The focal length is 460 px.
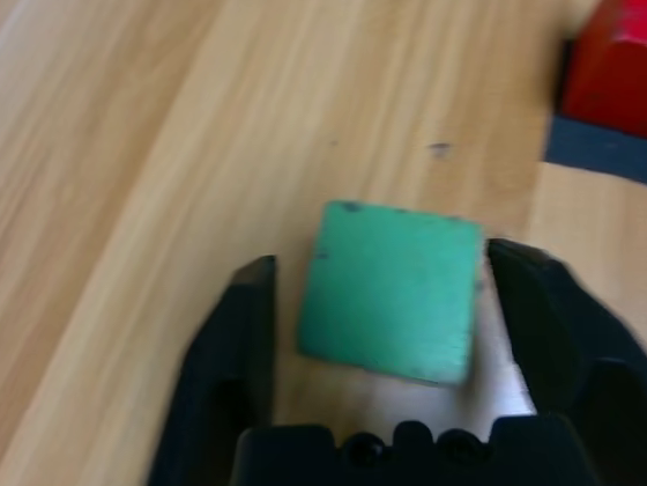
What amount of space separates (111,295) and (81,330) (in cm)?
1.5

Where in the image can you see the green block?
(389, 293)

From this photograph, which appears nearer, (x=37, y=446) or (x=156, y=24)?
(x=37, y=446)

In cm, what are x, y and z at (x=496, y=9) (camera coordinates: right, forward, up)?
(7.2, 18.7, 9.6)

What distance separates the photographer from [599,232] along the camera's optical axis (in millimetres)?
151

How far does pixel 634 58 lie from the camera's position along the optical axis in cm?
14.2

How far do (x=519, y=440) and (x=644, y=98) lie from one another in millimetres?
144

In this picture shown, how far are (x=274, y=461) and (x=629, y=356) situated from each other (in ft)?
0.200

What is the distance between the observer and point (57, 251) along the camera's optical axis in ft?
0.525

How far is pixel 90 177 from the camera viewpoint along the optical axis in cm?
16.9

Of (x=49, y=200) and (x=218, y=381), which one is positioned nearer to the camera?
(x=218, y=381)

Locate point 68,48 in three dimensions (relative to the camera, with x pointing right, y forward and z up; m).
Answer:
(-0.106, 0.189, 0.081)

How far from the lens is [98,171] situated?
0.170 meters

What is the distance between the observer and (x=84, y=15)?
0.195 metres

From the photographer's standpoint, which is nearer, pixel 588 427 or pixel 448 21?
pixel 588 427

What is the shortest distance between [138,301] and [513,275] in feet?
0.386

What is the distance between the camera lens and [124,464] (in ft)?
0.459

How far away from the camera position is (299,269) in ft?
0.512
